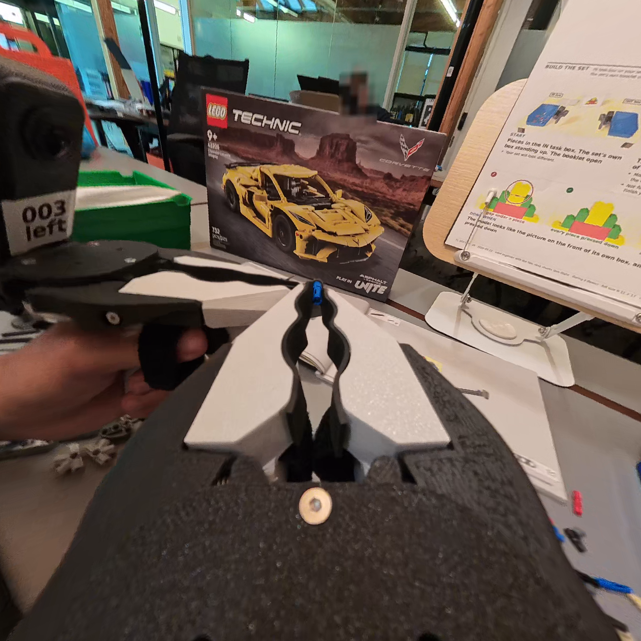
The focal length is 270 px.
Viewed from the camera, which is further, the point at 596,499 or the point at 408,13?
the point at 408,13

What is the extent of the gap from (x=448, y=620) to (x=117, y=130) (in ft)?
16.926

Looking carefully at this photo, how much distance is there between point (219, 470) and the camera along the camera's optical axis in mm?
59

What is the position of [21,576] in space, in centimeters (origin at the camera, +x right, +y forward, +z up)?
(-18.6, 16.8, -16.0)

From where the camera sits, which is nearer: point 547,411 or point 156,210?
point 547,411

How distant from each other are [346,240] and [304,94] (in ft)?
5.230

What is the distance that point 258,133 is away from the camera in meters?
0.427

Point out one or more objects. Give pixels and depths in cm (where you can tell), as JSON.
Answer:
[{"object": "green bin", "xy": [132, 215], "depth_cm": 42.4}, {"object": "small blue pin", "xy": [316, 293]}]

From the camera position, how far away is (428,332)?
1.442 ft

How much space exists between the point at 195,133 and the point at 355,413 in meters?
1.734

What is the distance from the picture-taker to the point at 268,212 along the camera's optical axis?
48.6 centimetres

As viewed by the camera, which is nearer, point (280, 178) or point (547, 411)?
point (547, 411)

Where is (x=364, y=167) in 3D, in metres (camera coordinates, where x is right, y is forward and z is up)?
(0.066, 0.401, 0.228)

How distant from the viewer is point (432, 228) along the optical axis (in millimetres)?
404

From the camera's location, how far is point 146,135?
2925 millimetres

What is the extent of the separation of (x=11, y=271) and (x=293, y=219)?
1.300ft

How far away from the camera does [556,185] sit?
331mm

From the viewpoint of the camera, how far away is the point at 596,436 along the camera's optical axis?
326mm
